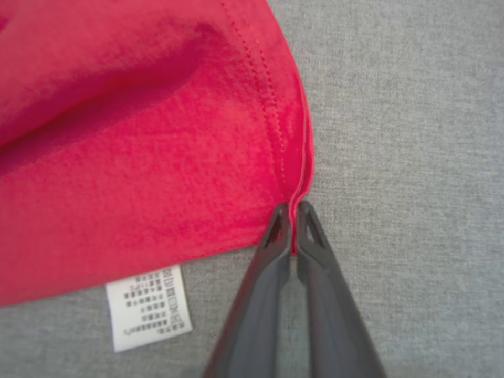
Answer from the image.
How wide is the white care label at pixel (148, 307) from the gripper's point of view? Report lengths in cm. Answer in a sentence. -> The estimated width of the white care label at pixel (148, 307) is 2.7 cm.
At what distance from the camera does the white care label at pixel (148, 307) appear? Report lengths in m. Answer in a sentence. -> The white care label at pixel (148, 307) appears at a camera distance of 0.089 m.
